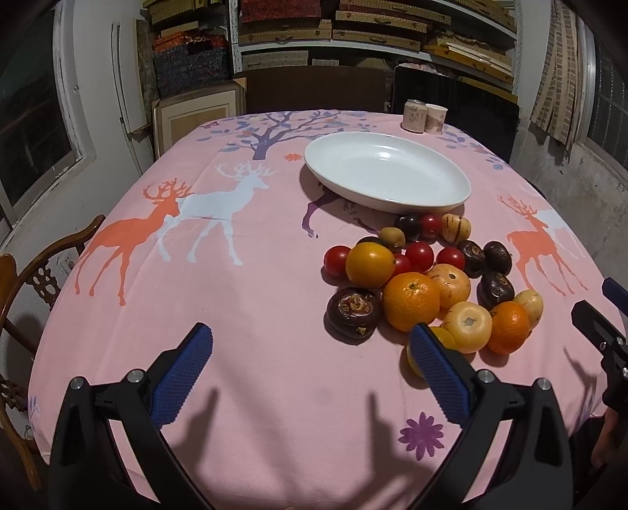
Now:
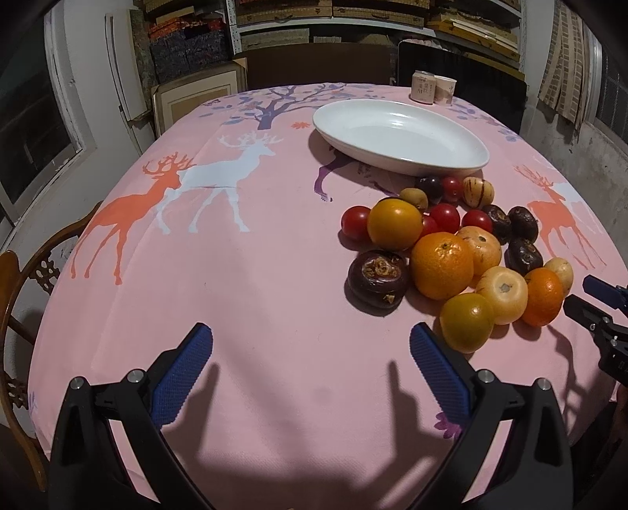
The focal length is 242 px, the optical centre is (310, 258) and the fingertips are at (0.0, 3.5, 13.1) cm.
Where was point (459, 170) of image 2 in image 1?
[438, 207]
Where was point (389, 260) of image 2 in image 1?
[363, 296]
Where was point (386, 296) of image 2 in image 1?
[358, 328]
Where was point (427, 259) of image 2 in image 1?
[396, 298]
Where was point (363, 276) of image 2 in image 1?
[339, 310]
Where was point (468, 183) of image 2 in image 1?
[446, 221]
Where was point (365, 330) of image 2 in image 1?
[341, 356]
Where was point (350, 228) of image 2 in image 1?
[331, 266]
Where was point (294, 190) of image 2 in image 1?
[284, 225]
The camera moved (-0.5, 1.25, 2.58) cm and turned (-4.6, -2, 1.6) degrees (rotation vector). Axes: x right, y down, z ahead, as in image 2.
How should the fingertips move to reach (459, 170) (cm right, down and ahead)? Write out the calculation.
Same point in image 1: (438, 207)
Lens distortion: too large to triangulate
Depth by eye: about 20.5 cm
Right of the camera: about 15.5 cm
Down from the camera: about -9.3 cm
From the fingertips = (right, down, depth) - fingertips = (15.5, -9.3, 20.5) - (0.0, 3.5, 13.1) = (15.5, -12.8, 7.4) cm
Is that point where the fingertips would close? no
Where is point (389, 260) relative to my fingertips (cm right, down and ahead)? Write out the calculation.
Same point in image 1: (363, 296)
Lens distortion: small
Without the rotation = (363, 296) rotated by (4.6, 2, -1.6) degrees = (372, 275)
Shift in x = 372 - 389 = -17 px
Pixels from centre = 372 - 310 = 62 px
Depth = (focal length * move right - pixels from centre * move ahead) / shift = (242 * (-0.5) - 62 * 2.58) / (-17) = (-121 - 159.96) / (-17) = -280.96 / (-17) = 16.5 cm
Right of the camera: about 5.6 cm
Down from the camera: about 0.1 cm
From the fingertips = (right, down, depth) - fingertips = (5.6, 0.1, 16.5) - (0.0, 3.5, 13.1) = (5.6, -3.4, 3.4) cm
Is that point where the fingertips would close? no
